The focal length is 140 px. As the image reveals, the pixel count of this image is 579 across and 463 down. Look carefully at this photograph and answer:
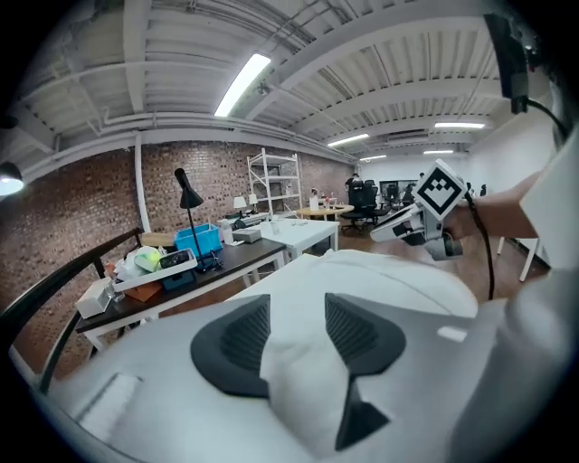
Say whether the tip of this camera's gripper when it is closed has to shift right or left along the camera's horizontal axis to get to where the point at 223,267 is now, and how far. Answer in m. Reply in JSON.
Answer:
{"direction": "left", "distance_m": 0.360}

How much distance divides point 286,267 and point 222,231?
64.7 cm

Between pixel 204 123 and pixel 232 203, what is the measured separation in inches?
63.22

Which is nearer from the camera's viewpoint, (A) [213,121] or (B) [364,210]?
(A) [213,121]

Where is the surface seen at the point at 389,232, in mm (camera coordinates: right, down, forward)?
(188, 7, 236)

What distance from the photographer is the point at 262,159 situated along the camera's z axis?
2.60 meters

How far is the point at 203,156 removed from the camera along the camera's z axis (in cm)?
217.4

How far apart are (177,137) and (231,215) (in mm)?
1825

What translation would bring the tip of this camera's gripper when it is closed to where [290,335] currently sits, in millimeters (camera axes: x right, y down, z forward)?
(-13, 185, 153)

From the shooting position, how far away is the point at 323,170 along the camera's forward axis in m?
4.86

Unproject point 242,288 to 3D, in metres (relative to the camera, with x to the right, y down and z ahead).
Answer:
(-0.641, 0.752, 1.581)

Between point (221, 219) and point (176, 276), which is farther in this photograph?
point (221, 219)

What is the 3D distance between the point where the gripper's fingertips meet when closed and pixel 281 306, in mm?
301

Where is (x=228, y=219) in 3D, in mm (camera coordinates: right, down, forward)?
(-1122, -171, 2245)

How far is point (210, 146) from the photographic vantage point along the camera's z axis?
2.23 meters

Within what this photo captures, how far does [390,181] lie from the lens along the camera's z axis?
5211 mm

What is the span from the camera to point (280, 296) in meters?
0.40

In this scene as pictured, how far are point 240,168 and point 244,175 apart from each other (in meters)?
0.19

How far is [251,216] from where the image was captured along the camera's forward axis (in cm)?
234.2

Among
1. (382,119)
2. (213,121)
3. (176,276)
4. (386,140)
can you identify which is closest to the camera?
(176,276)

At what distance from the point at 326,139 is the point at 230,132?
3412mm

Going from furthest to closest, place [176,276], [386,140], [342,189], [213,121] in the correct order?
[342,189]
[386,140]
[213,121]
[176,276]

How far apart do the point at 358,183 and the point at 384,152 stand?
12.092ft

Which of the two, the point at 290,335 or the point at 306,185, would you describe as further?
the point at 306,185

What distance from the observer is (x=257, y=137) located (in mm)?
2890

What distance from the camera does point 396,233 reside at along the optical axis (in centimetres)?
22.6

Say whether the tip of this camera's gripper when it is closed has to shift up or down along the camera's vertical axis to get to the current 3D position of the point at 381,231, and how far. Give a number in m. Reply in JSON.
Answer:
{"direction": "up", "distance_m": 0.048}
